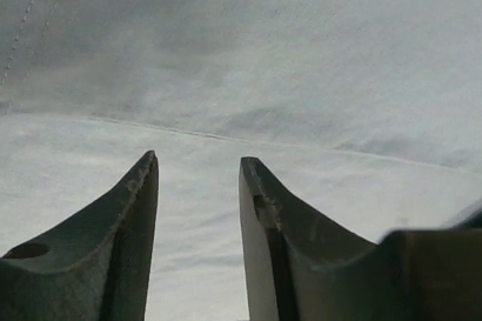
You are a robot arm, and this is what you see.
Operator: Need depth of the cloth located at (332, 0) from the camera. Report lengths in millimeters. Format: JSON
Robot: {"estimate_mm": 154}
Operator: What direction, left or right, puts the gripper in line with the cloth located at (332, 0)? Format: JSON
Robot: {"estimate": "right"}
